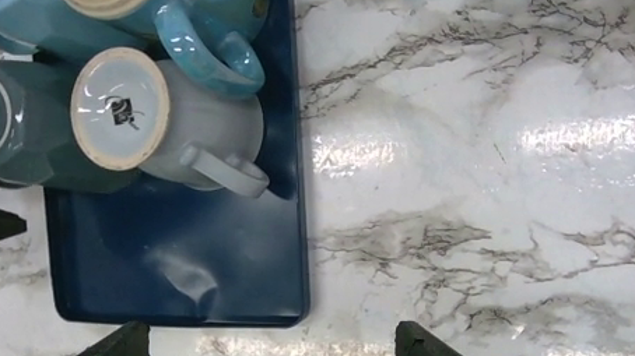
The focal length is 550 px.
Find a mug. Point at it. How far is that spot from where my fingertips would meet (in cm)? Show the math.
Where the fingertips would meet: pixel (270, 333), depth: about 14.9 cm
Mug: pixel (141, 115), depth: about 30.2 cm
Forward = object depth - fingertip depth = 30.2 - 14.9 = 15.3 cm
Right of the fingertips: about -7.7 cm
Down from the fingertips: about -10.0 cm
Straight-line distance = sqrt(forward^2 + right^2 + down^2) = sqrt(15.3^2 + (-7.7)^2 + (-10.0)^2) = 19.8 cm
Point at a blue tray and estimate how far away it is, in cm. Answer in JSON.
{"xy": [157, 251], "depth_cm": 41.2}
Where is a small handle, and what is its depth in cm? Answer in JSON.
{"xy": [238, 80], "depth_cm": 31.5}
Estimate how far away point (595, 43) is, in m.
0.297
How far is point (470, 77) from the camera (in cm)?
32.2
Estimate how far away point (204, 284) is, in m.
0.400
